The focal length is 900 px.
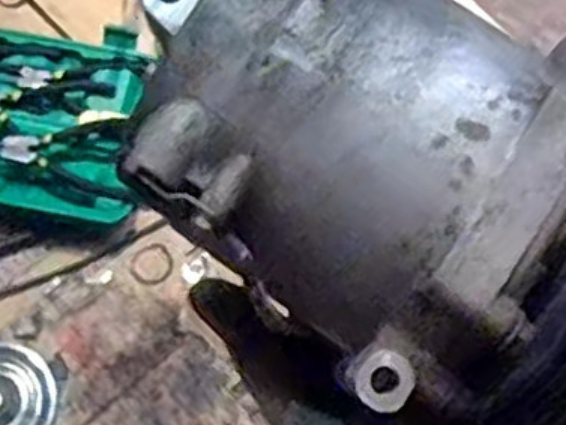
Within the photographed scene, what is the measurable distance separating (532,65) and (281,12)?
0.268ft

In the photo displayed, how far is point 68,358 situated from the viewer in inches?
32.31

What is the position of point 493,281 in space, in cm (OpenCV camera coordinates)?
(6.0, 2.0, 26.1)

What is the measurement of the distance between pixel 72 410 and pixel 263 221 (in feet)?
1.89

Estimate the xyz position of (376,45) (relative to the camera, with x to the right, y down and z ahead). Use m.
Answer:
(0.028, -0.050, 0.269)

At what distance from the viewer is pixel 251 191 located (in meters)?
0.28

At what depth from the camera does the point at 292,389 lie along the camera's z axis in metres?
0.34

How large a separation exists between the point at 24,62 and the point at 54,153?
136 millimetres

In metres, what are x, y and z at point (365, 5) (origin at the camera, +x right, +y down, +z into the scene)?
(0.025, -0.064, 0.274)

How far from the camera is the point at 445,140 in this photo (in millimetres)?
265

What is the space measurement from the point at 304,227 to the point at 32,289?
62.5cm

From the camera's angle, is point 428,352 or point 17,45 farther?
point 17,45

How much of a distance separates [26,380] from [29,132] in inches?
9.72

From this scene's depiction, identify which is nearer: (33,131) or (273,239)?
(273,239)

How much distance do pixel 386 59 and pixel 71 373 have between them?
24.41 inches

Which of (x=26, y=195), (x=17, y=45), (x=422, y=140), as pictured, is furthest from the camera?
(x=17, y=45)

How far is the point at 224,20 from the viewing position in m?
0.27

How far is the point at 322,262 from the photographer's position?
0.28 m

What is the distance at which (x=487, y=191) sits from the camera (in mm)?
263

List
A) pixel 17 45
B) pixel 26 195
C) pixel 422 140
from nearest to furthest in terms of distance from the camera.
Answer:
pixel 422 140, pixel 26 195, pixel 17 45

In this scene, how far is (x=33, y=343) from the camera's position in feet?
2.70

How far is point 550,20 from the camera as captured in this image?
107.7 centimetres

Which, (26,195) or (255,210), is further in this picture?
(26,195)
